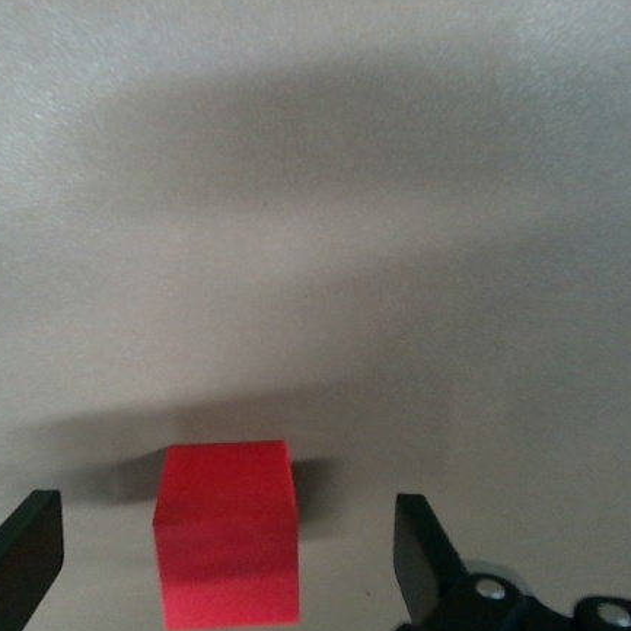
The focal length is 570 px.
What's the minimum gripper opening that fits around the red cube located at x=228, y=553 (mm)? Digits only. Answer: 32
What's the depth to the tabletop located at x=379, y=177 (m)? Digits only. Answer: 0.132
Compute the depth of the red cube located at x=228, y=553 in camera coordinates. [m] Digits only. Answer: 0.129
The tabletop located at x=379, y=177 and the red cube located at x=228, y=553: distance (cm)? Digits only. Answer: 9.4
